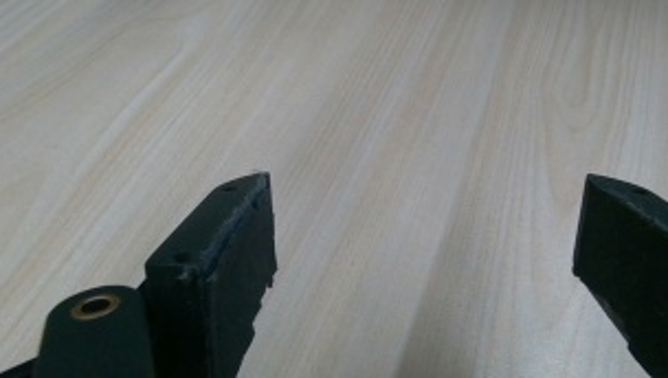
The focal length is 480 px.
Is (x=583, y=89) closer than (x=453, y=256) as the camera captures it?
No

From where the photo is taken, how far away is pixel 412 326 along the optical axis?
13.9 centimetres

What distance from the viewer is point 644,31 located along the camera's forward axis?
0.693 feet

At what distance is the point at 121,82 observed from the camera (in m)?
0.192

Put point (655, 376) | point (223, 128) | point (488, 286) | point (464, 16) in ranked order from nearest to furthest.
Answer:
point (655, 376) < point (488, 286) < point (223, 128) < point (464, 16)

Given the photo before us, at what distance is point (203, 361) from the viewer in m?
0.071

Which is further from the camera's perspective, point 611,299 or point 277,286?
point 277,286

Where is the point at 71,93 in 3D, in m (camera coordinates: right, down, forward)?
(-0.098, -0.036, 0.189)

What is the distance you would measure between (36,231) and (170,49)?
8.7 cm

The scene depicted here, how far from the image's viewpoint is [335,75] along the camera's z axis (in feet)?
0.639

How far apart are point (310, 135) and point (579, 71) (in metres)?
0.121

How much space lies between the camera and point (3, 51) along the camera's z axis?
7.91 inches

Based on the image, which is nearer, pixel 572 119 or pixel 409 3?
pixel 572 119

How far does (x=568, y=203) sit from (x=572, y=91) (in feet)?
0.190

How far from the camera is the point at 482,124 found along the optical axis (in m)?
0.181

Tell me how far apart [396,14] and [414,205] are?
0.102 meters

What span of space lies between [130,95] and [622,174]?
0.188 meters

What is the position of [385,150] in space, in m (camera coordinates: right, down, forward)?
(0.019, -0.014, 0.174)

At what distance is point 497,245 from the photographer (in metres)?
0.152

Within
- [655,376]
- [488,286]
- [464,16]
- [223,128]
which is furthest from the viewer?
[464,16]

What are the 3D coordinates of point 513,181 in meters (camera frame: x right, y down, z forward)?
(0.065, -0.003, 0.166)

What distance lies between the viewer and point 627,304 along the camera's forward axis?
0.081m

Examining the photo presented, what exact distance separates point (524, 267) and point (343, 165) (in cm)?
7.0
